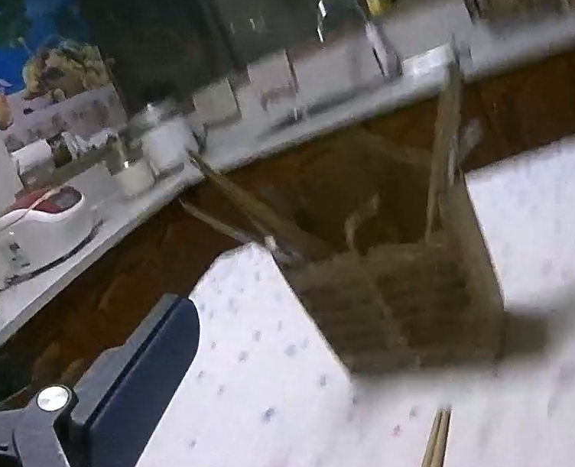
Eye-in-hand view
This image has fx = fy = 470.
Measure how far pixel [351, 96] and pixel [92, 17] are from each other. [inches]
64.4 inches
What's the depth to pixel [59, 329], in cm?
111.7 centimeters
